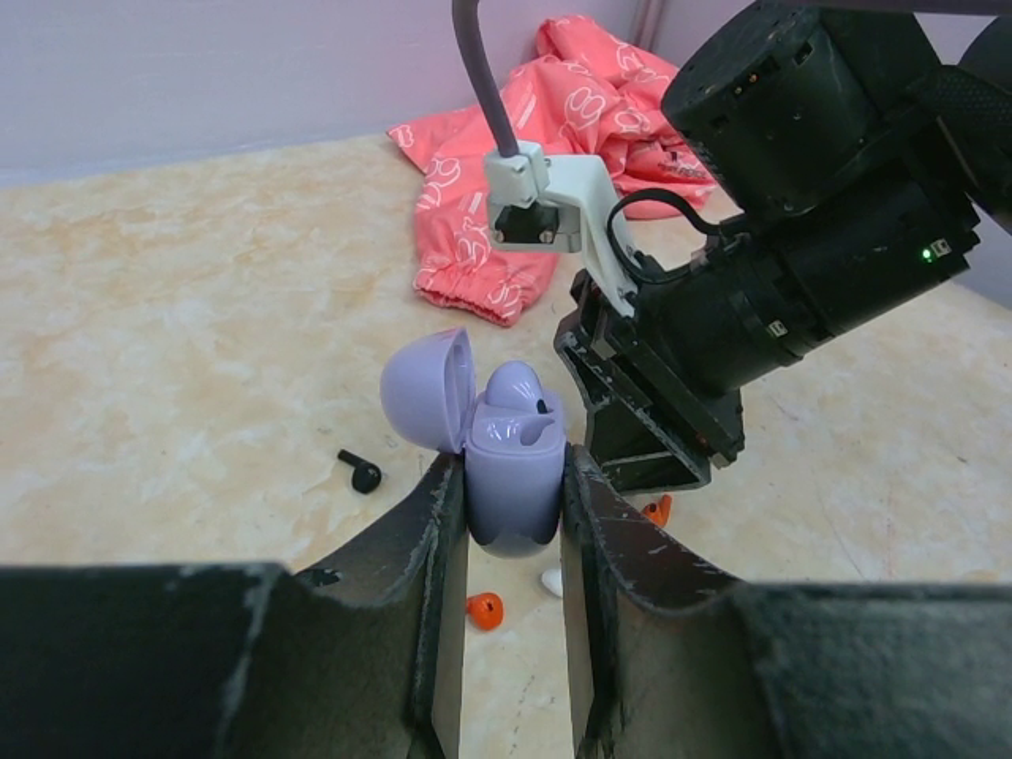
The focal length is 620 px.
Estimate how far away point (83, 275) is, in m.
0.420
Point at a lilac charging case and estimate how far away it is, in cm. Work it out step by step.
Pixel: (508, 430)
Edges: (423, 339), (557, 524)
Apparent span = √((557 - 423)² + (524 - 339)²) = 228 px
Real span ≈ 4.7 cm
Depth = focal length × real span / apparent span = 620 × 4.7 / 228 = 12.8 cm
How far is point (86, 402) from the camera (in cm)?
34.1
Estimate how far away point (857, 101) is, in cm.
18.8
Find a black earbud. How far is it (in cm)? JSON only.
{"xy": [367, 475], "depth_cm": 32.5}
